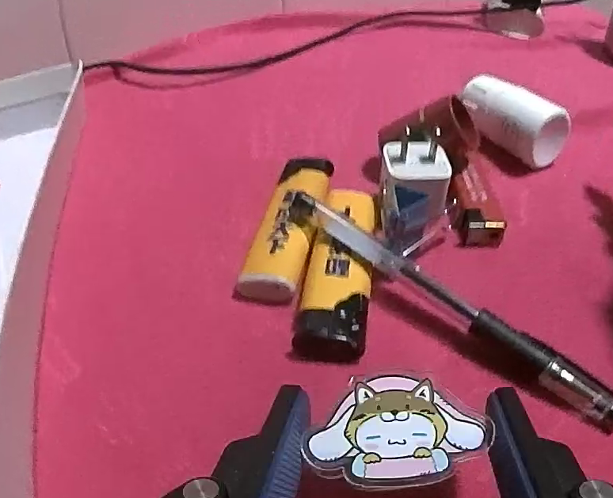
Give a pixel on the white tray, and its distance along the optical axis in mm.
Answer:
[30, 274], 161 mm

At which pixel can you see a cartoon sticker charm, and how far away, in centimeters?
(394, 440), 10.2 centimeters

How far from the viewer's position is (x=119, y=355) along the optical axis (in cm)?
16.4

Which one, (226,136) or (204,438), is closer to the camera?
(204,438)

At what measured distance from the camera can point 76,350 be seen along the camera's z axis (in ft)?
0.545

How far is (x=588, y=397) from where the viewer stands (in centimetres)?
13.6

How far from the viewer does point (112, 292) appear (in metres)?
0.186

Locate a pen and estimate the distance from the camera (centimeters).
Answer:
[515, 346], 14.8 centimeters

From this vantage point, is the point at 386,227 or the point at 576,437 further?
the point at 386,227

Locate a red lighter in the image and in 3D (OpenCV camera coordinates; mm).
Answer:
(481, 199), at (76, -23, 203)

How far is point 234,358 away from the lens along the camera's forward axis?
163 mm

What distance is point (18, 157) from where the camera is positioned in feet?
0.874

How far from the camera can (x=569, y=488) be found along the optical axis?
0.070 metres

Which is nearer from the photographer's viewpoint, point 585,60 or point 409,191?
point 409,191

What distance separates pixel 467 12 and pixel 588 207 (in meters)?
0.273

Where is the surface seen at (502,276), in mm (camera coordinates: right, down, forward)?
(78, 11, 185)

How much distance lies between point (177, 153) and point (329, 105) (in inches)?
3.81

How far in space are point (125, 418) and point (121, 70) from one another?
0.294 meters

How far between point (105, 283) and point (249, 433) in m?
0.091

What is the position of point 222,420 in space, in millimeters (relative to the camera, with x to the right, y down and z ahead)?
(-28, 53, 145)

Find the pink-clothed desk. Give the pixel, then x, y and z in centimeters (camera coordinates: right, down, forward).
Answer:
[180,258], at (-5.2, 0.3, 19.9)

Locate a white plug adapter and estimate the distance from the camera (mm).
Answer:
[416, 167], 194 mm

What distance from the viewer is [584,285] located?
18.0cm
